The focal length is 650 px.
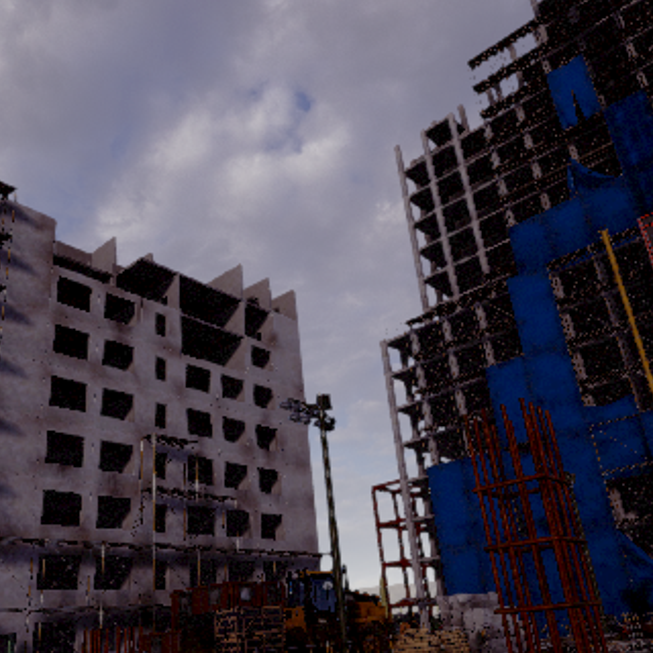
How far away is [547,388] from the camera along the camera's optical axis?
195 ft

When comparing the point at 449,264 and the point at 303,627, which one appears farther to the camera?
the point at 449,264

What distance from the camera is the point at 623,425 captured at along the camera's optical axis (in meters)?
54.8

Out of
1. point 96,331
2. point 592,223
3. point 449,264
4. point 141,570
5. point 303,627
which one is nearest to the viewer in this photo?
point 303,627

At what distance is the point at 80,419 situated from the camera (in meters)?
45.0

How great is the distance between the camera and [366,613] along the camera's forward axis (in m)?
29.3

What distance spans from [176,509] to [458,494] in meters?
27.3

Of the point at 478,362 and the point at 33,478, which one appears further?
the point at 478,362

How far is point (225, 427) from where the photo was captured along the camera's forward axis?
60.3m

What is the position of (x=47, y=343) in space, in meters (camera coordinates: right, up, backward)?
(-19.73, -1.34, -45.12)

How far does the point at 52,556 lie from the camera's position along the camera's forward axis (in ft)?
144

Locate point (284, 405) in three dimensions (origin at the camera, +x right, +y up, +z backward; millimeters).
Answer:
(-1868, -3496, -28193)

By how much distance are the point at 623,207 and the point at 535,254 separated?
8933 mm

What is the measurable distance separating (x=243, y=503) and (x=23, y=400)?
20528mm

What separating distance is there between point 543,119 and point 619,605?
178 ft

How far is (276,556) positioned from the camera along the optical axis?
55.1 m

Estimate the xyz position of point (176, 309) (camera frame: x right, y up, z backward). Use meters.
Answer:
(-13.23, 1.36, -56.72)

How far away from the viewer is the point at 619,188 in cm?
6489

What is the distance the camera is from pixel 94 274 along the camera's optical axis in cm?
5665

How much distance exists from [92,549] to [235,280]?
30979mm

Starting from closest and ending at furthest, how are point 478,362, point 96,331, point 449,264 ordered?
point 96,331 → point 478,362 → point 449,264

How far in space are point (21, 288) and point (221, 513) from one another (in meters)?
23.1
